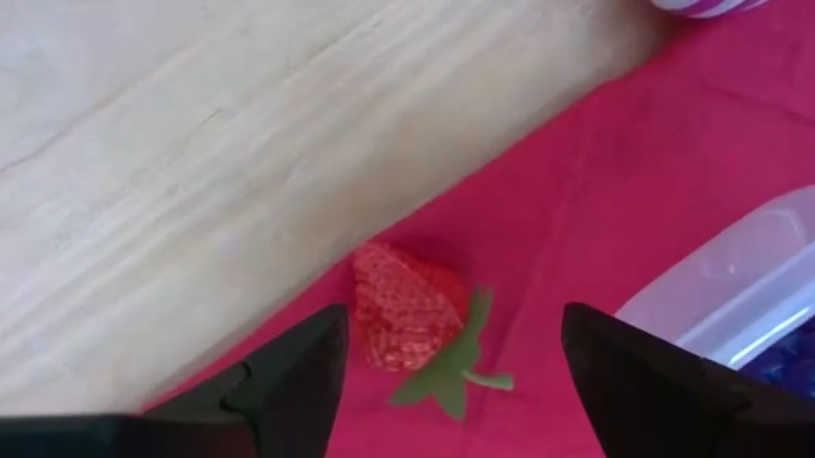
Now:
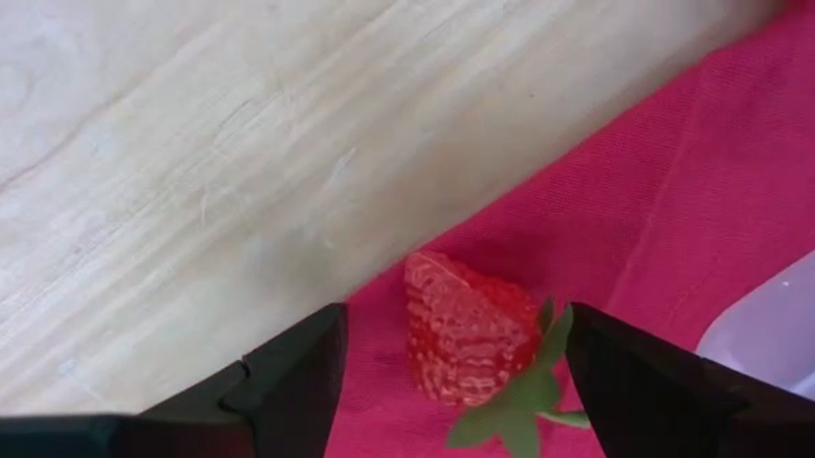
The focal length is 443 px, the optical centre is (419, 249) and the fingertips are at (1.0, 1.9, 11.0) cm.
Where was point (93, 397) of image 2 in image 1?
[64, 374]
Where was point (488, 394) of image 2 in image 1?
[425, 357]
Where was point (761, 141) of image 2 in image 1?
[646, 157]
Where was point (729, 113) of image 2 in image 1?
[619, 134]
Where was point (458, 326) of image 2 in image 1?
[399, 300]
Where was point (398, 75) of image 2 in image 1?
[349, 94]
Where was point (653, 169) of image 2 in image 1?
[560, 177]
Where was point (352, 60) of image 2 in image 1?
[310, 80]
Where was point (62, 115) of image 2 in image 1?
[53, 116]
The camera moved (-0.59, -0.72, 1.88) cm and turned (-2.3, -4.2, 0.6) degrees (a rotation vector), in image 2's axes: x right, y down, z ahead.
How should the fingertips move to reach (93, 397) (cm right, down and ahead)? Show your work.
In image 1: (64, 374)
Lens distortion: small
With the camera's turn undone = (64, 374) rotated by (2.3, 4.2, -0.6) degrees = (119, 352)
Shift in y = 352 − 397 = -45 px
Pixels from centre = 352 − 249 = 103 px
Depth = (focal length × move down − pixels from centre × move ahead) / shift = (443 × (-0.72) − 103 × 1.88) / (-45) = (-318.96 − 193.64) / (-45) = -512.6 / (-45) = 11.4 cm
Right of the camera = (x − centre x) × depth / focal length = (93 − 419) × 11.4 / 443 = -8.4 cm
Down from the camera = (y − centre y) × depth / focal length = (397 − 249) × 11.4 / 443 = 3.8 cm
From the fingertips = (right, down, depth) − fingertips = (-8.4, 3.8, 11.4) − (1.0, 1.9, 11.0) = (-9.4, 1.9, 0.4) cm
Would the fingertips close on that exact spot? no
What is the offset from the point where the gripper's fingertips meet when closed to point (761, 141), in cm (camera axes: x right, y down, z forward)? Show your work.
In image 1: (646, 157)
Lens distortion: small
With the camera's turn undone = (646, 157) rotated by (2.3, 4.2, -0.6) degrees = (690, 131)
Shift in x = 690 − 761 = -71 px
Pixels from centre = 690 − 419 = 271 px
Depth = (focal length × move right − pixels from centre × move ahead) / shift = (443 × (-0.59) − 271 × 1.88) / (-71) = (-261.37 − 509.48) / (-71) = -770.85 / (-71) = 10.9 cm
Right of the camera ≈ 8.6 cm
Down from the camera ≈ -2.7 cm
From the fingertips = (right, down, depth) − fingertips = (8.6, -2.7, 10.9) − (1.0, 1.9, 11.0) = (7.6, -4.6, -0.1) cm
Would the fingertips close on that exact spot? no
